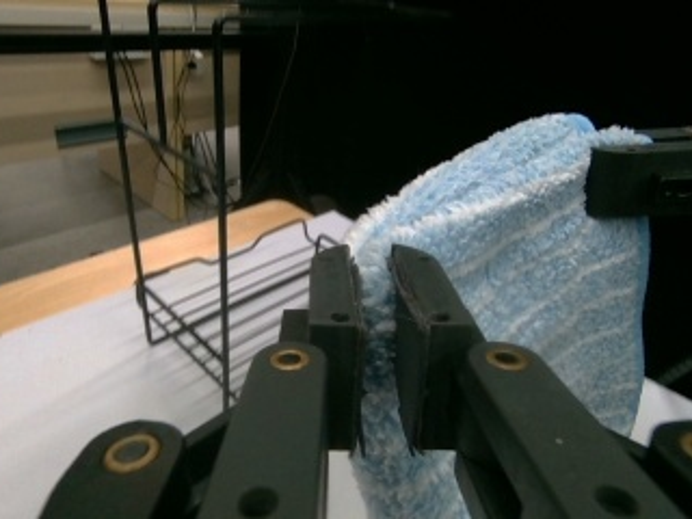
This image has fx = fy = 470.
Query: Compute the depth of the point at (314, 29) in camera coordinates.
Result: 134.7 cm or so.
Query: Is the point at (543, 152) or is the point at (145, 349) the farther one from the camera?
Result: Looks like the point at (145, 349).
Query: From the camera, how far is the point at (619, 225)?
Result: Around 16.7 cm.
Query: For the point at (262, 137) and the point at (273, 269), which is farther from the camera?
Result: The more distant is the point at (262, 137).
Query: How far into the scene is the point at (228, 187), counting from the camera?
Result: That's 194.9 cm.
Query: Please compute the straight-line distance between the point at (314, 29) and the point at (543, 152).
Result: ~136.3 cm
